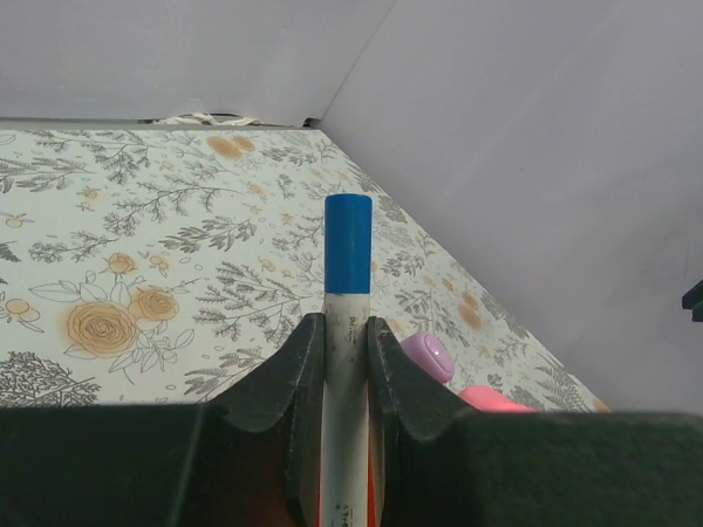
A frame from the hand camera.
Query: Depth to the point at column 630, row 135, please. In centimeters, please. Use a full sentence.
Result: The depth of the point at column 630, row 135 is 58.7 cm.
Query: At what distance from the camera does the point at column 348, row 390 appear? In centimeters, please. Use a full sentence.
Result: In camera coordinates, the point at column 348, row 390 has a depth of 13.5 cm.
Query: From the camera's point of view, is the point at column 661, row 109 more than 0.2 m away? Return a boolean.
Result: True
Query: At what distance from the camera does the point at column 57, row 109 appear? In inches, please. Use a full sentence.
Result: The point at column 57, row 109 lies at roughly 15.7 in from the camera.
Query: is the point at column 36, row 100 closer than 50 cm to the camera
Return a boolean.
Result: True
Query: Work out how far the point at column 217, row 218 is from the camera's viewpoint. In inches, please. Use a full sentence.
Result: Seen from the camera, the point at column 217, row 218 lies at a depth of 16.1 in.
